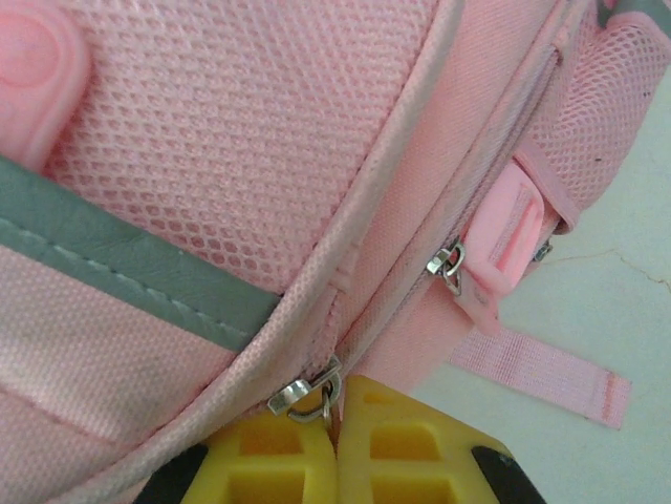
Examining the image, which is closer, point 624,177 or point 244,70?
point 244,70

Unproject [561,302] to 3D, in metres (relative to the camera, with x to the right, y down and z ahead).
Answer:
(0.115, 0.026, 0.205)

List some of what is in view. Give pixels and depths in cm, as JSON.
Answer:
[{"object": "loose strap", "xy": [545, 378], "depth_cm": 20.2}]

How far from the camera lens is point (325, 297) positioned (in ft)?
0.217

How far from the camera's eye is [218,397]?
0.056 m

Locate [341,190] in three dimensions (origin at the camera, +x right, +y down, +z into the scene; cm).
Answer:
(0.1, -0.9, 6.0)

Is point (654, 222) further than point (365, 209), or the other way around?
point (654, 222)

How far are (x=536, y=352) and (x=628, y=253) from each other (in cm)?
7.5

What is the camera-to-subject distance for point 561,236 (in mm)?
207

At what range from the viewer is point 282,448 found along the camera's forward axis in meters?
0.067

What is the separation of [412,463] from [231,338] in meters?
0.032

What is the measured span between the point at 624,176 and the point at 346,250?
0.723 ft

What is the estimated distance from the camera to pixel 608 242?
21.3cm

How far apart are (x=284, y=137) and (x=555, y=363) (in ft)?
0.661

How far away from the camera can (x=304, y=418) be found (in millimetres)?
72

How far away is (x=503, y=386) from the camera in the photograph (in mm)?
196

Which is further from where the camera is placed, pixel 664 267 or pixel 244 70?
pixel 664 267

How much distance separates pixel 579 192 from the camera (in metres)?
0.107
